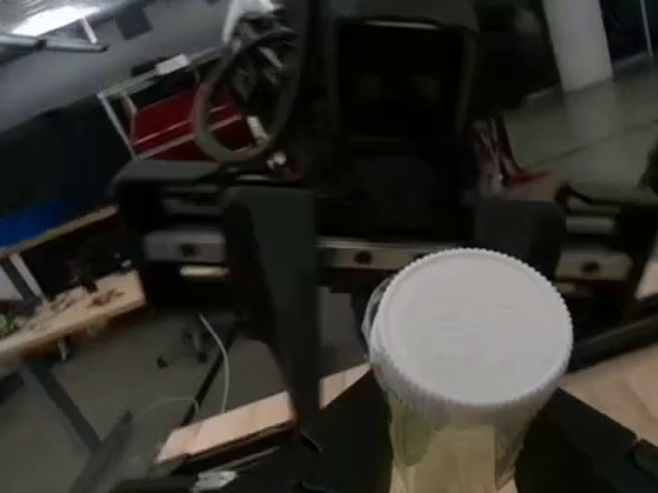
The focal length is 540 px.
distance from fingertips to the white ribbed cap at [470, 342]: 0.043 m
